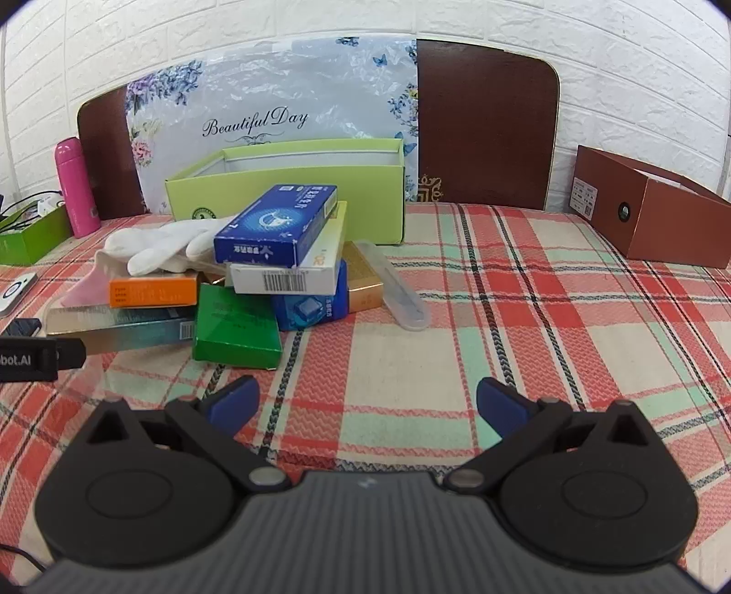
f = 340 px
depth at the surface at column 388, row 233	358 mm.
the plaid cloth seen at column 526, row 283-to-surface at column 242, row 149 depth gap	152 mm.
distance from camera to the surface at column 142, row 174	483 mm.
